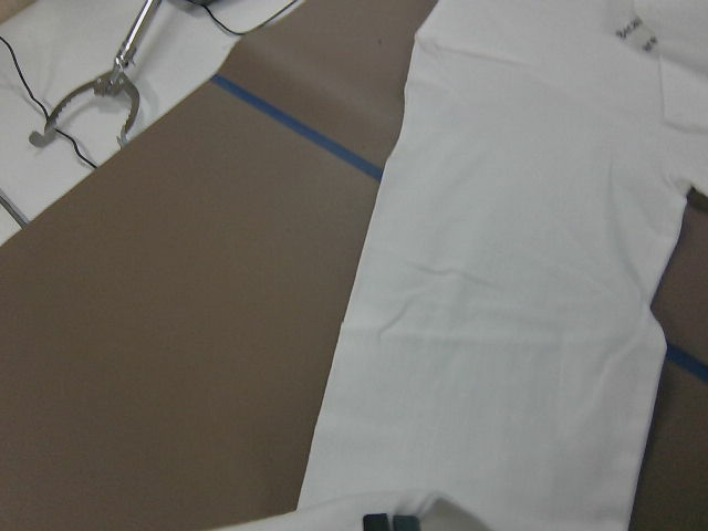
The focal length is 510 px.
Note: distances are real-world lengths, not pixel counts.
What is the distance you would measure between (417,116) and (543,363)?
0.743 feet

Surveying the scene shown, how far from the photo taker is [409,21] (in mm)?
495

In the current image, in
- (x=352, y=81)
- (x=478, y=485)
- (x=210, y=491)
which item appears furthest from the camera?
(x=352, y=81)

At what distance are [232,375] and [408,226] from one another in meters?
0.159

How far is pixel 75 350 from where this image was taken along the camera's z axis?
369 mm

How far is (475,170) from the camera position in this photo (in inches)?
15.18

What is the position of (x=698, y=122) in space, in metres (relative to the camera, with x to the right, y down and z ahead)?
(0.249, -0.106, 0.371)

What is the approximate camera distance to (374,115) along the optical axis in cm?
43.7

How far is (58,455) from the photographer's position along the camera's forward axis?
33.0 centimetres

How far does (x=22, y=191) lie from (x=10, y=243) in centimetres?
23.1

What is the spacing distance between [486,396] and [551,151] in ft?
0.638

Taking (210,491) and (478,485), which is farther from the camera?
(210,491)

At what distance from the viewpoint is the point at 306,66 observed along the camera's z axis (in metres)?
0.485

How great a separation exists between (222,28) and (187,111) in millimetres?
315

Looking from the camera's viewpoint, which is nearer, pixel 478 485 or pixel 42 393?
pixel 478 485

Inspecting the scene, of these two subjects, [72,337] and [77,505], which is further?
[72,337]

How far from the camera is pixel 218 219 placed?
411 millimetres

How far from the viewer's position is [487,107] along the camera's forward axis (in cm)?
41.7

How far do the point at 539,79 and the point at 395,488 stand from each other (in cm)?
33.6

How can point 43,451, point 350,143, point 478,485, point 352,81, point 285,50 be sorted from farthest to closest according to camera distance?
1. point 285,50
2. point 352,81
3. point 350,143
4. point 43,451
5. point 478,485

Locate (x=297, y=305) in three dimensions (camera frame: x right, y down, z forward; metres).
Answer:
(-0.040, 0.026, 0.356)

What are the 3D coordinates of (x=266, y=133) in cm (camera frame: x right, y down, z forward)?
(-7.7, -11.8, 45.0)

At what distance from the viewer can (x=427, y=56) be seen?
0.461 metres
